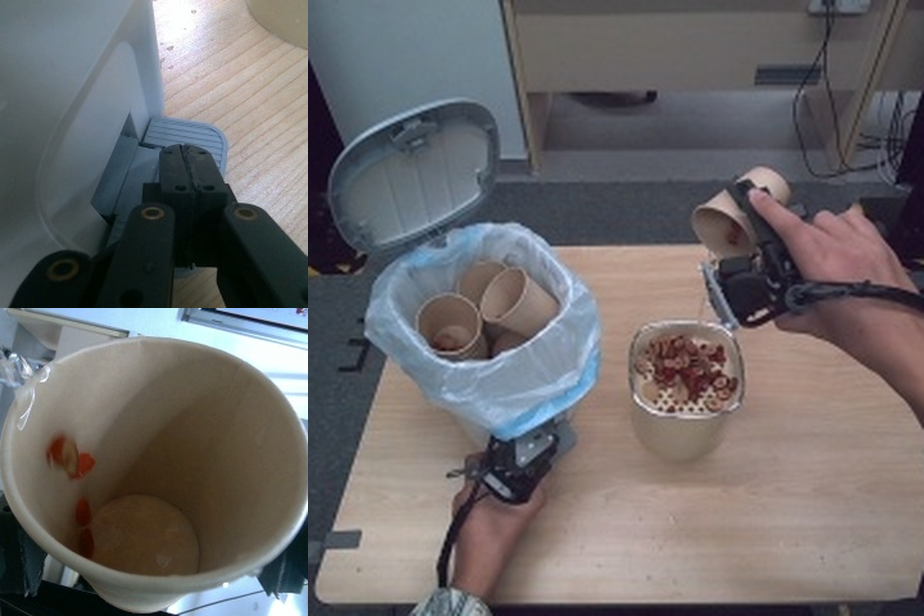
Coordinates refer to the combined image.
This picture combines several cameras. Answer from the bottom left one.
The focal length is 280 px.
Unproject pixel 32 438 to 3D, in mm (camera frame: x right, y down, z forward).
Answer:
(-36, -7, 78)

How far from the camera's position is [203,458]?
0.126m

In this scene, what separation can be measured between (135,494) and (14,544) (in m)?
0.102

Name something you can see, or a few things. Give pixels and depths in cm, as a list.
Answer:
- cup [153, 467]: 15.4 cm

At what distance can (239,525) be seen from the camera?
96 mm

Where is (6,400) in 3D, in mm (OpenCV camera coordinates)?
(-899, -372, 1587)

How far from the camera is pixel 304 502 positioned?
66mm

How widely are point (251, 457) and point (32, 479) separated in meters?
0.068

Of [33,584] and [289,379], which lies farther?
[289,379]

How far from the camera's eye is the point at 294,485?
2.80 inches

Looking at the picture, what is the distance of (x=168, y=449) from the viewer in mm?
139

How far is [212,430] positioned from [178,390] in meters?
0.020

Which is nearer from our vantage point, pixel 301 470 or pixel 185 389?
pixel 301 470

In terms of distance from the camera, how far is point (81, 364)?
0.087m

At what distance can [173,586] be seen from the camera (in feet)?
0.169

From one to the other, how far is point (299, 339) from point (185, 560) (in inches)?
62.96

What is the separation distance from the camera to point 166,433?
130mm

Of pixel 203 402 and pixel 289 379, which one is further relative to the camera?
pixel 289 379
